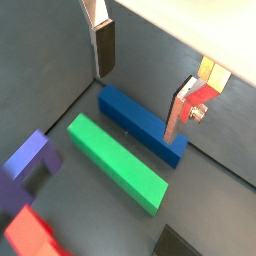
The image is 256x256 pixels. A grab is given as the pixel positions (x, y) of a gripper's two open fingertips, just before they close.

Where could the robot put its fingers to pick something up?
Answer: [[110, 193], [120, 141]]

